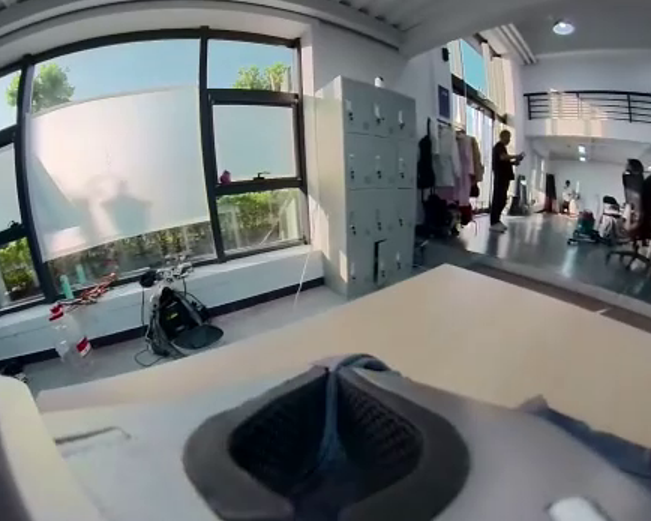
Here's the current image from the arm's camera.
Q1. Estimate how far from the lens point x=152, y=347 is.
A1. 4.4 feet

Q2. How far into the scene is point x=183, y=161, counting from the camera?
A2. 5.5 feet

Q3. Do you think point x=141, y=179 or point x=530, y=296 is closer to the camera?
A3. point x=530, y=296

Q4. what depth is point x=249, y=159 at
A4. 6.4 feet

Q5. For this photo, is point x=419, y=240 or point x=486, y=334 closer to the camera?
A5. point x=486, y=334

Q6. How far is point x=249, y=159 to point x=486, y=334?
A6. 7.1 feet

